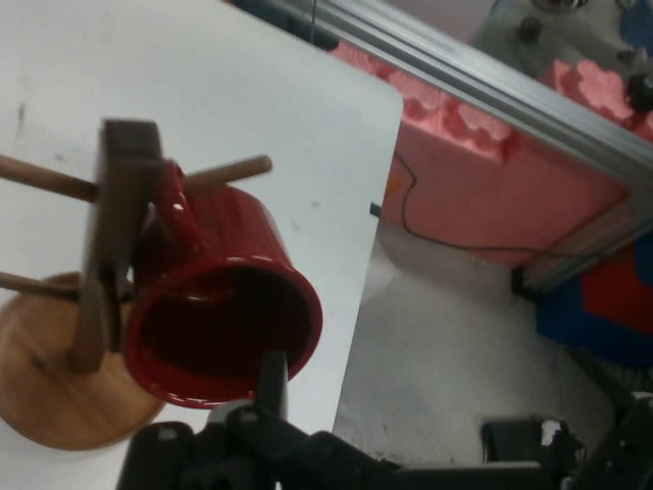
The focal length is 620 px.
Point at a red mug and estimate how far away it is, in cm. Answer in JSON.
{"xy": [222, 298], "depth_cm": 40.3}
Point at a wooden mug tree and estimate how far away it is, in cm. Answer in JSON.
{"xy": [71, 397], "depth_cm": 48.6}
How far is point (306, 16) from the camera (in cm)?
96.2
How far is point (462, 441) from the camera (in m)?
1.238
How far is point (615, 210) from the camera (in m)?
1.263
